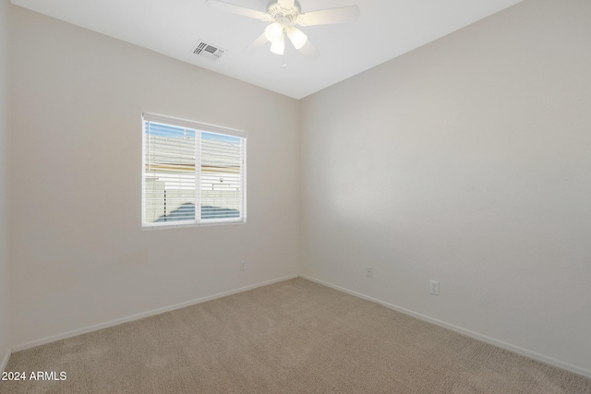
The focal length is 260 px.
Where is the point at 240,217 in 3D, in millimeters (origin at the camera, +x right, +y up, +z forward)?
(-727, -269, 3402)

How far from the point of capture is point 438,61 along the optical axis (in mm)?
2477

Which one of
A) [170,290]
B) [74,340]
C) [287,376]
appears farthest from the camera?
[170,290]

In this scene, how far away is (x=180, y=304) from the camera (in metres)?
2.83

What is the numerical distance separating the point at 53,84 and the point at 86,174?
0.78 m

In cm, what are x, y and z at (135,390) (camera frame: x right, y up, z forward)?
(-101, -122, 162)

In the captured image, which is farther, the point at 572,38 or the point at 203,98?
the point at 203,98

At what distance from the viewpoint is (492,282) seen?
7.09 ft

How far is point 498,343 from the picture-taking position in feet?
6.95

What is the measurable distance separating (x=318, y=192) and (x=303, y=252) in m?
0.96

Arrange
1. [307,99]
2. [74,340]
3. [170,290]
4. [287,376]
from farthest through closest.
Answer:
[307,99]
[170,290]
[74,340]
[287,376]

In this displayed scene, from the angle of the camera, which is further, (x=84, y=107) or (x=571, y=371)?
(x=84, y=107)

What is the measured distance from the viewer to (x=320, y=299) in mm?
3080

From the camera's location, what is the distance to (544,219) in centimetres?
192

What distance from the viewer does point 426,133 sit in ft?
8.44

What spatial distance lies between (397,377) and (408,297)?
3.58 ft

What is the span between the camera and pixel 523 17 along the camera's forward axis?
2.00 m

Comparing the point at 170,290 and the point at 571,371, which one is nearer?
the point at 571,371

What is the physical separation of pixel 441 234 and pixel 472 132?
97cm

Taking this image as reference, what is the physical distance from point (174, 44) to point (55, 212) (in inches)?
73.7

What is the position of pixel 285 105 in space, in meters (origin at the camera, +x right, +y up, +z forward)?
(-0.14, 1.36, 3.81)

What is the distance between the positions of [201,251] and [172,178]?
896 millimetres

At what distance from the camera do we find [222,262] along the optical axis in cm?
316
